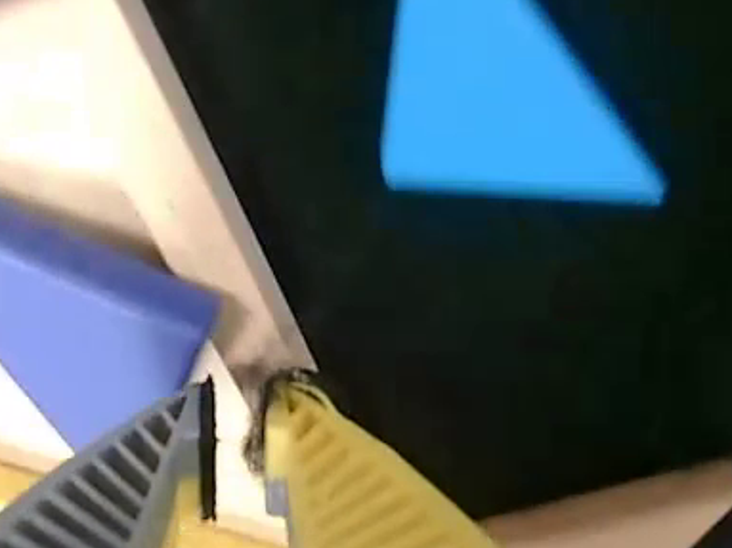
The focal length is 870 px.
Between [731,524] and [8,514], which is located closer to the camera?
[8,514]

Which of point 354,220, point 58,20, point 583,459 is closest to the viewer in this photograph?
point 58,20

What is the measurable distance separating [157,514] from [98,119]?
0.047 m

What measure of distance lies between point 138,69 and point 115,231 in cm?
2.6

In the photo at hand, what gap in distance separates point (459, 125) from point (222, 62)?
0.029m

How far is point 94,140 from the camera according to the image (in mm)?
102

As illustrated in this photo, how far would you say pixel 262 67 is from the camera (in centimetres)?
10.0

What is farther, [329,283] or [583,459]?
[583,459]

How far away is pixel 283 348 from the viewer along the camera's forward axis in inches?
4.75

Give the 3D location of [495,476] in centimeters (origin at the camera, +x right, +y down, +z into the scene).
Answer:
(2.0, 3.2, 14.2)

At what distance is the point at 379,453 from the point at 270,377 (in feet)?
0.073

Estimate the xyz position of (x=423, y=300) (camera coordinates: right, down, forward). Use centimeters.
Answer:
(0.8, 0.4, 12.0)

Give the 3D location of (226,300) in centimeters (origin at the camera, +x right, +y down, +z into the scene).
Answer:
(-1.9, 0.4, 11.6)

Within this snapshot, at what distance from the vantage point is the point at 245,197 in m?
0.111

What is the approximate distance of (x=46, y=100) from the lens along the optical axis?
98mm

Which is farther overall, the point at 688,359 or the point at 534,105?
the point at 688,359

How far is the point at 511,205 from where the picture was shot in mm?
113

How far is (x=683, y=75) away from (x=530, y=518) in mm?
76

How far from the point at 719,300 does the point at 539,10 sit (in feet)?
0.162

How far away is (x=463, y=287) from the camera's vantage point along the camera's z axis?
11.9 centimetres

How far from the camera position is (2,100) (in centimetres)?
9.8

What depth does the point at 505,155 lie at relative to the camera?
0.107 meters

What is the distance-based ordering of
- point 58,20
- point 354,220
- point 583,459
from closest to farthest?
point 58,20 → point 354,220 → point 583,459
